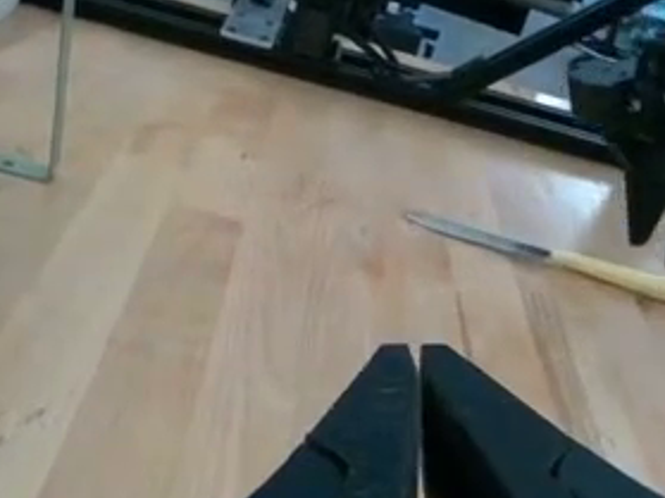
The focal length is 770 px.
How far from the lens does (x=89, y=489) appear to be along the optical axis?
296 mm

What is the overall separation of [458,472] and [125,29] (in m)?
0.716

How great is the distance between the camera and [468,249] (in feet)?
1.798

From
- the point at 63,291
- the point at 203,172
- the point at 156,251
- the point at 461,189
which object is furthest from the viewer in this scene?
the point at 461,189

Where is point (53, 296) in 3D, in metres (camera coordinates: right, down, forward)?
(-0.140, 0.024, 0.387)

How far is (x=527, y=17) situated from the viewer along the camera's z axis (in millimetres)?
1099

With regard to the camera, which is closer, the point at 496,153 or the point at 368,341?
the point at 368,341

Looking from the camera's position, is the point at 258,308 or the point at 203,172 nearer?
the point at 258,308

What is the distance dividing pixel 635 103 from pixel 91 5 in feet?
1.656

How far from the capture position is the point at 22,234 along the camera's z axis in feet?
1.385

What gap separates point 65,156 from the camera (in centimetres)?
50.6

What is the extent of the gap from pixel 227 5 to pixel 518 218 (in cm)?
40.4

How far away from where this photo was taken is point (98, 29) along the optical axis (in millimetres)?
708

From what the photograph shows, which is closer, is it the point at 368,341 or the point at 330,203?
the point at 368,341

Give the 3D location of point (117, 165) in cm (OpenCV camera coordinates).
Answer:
(-14.2, -5.5, 51.2)

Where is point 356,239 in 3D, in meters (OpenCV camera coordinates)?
(0.016, -0.007, 0.518)

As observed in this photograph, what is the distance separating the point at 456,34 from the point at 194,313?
33.32 inches

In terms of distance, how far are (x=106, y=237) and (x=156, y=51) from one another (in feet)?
1.030

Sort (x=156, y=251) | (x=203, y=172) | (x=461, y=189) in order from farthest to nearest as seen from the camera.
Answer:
(x=461, y=189), (x=203, y=172), (x=156, y=251)

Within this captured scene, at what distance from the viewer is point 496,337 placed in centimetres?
46.4

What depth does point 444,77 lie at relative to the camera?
757mm

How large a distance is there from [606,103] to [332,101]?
0.313 metres

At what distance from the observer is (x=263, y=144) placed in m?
0.602
